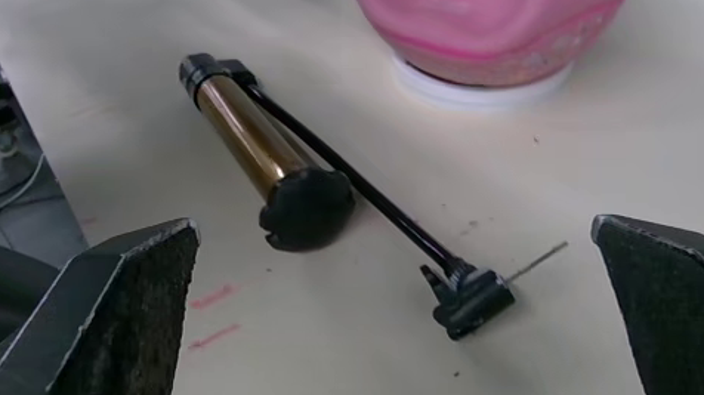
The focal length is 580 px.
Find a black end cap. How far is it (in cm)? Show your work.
Location: (309, 203)
Opposite edges: (259, 221), (352, 198)
Size in the image = √((352 − 259)² + (221 − 198)²) = 96 px
Physical size ≈ 4.4 cm
Depth = focal length × physical size ÷ size in the image = 580 × 4.4 ÷ 96 = 26.6 cm
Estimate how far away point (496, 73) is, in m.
0.323
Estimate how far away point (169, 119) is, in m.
0.380
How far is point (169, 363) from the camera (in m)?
0.086
